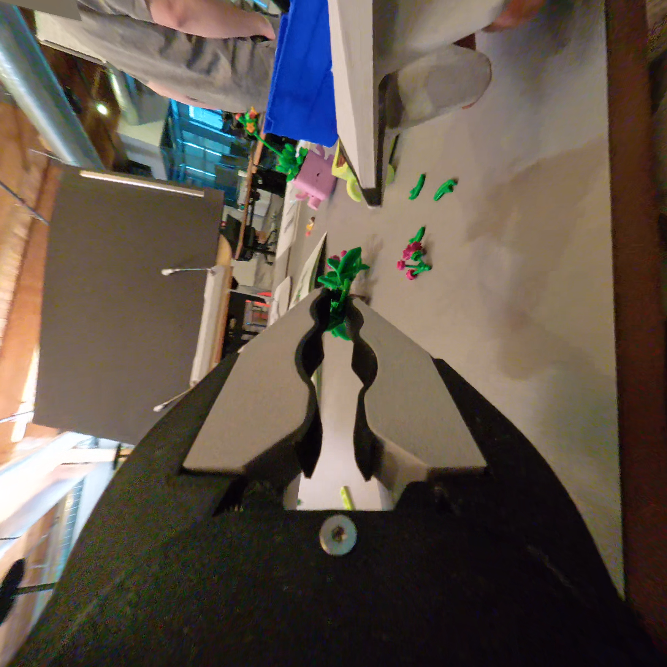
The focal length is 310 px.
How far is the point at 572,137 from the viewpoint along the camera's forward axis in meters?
0.122

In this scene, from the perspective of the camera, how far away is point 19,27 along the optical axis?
2.545m

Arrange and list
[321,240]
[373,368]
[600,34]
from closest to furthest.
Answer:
[373,368] → [600,34] → [321,240]

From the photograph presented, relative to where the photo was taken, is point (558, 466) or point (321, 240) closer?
point (558, 466)

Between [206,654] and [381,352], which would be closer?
[206,654]

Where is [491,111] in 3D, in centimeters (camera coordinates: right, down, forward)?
(8.9, -12.6, 16.6)

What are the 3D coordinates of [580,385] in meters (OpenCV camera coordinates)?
(0.089, 0.018, 0.108)

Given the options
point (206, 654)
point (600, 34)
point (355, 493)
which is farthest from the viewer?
point (355, 493)

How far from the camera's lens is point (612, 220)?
0.105 meters

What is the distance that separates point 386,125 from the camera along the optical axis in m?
0.133

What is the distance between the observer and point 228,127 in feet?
7.693

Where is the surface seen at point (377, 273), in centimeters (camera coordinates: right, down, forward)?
(4.0, -5.4, 26.8)

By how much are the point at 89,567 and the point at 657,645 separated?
148 mm

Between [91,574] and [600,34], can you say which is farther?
[600,34]

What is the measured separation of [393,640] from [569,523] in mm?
38

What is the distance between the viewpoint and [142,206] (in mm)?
528

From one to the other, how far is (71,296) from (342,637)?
687 millimetres

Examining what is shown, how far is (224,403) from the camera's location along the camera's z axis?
0.080 m

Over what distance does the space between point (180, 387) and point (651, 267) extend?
1.941ft

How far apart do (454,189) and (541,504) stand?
7.17 inches

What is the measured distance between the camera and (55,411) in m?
0.567

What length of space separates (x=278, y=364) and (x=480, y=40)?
0.784 feet

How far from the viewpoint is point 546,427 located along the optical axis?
0.117 m
